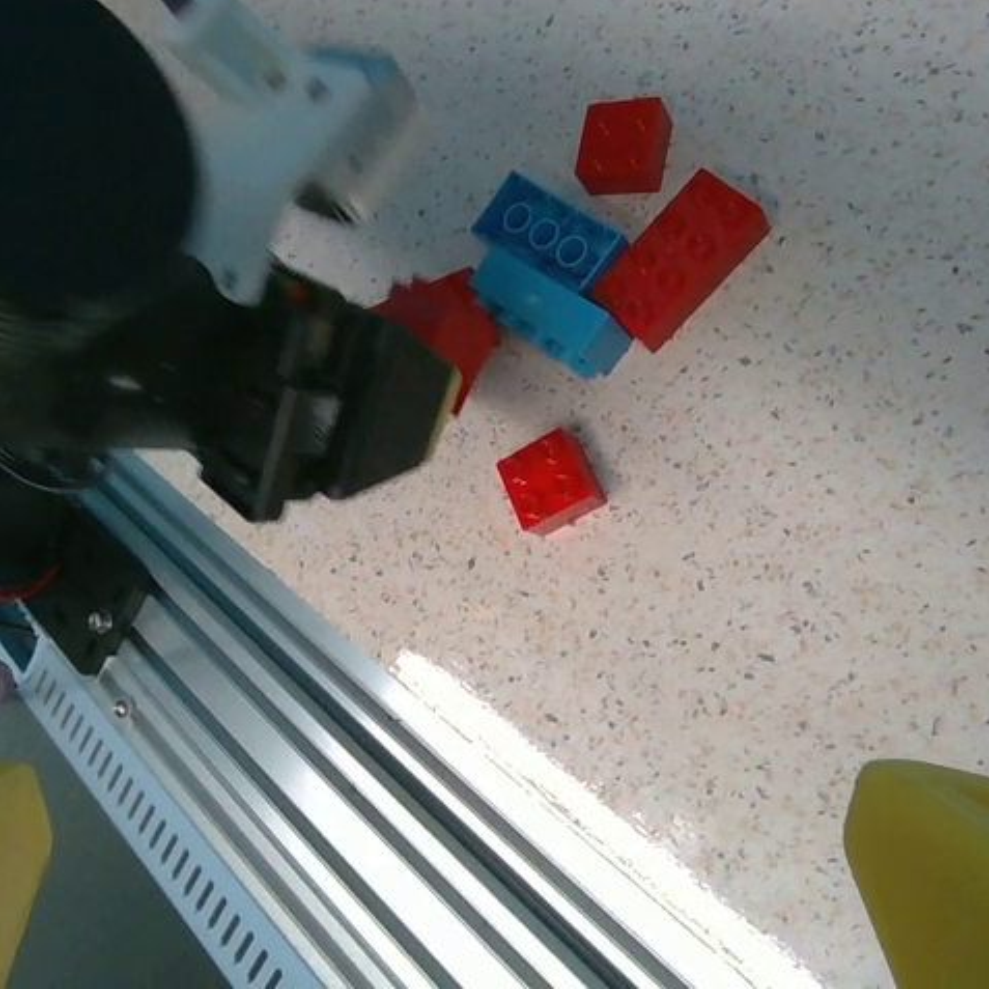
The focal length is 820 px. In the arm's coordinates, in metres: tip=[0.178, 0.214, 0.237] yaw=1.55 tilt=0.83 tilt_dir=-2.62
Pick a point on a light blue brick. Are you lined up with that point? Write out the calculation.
Light blue brick: pixel (569, 326)
Going straight down, the gripper lands at: (761, 718)
Error right in the picture ≈ -0.052 m
Error up in the picture ≈ 0.148 m
Picture right, in the arm's axes = (cos(yaw), sin(yaw)) = (cos(1.55), sin(1.55)) = (0.021, 1.000)
Picture up, in the arm's axes = (-sin(yaw), cos(yaw)) = (-1.000, 0.021)
Move = error right × picture right + error up × picture up = -0.052 × (0.021, 1.000) + 0.148 × (-1.000, 0.021) = (-0.149, -0.049) m
Goal = tip + move = (0.178, 0.214) + (-0.149, -0.049) = (0.029, 0.165) m
Length of the move = √((-0.149)² + (-0.049)²) = 0.157 m
Lined up (within 0.02 m)? 0.157 ≥ 0.02, so no
